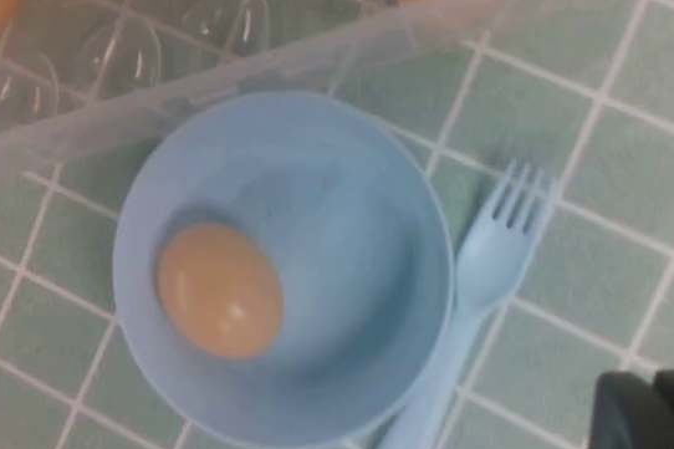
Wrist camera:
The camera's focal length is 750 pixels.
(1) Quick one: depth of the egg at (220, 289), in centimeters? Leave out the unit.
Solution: 26.9
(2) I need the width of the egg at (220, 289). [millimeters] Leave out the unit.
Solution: 42
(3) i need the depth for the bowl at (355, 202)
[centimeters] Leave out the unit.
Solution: 29.6
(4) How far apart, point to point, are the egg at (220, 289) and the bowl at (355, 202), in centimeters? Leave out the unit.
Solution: 6.5
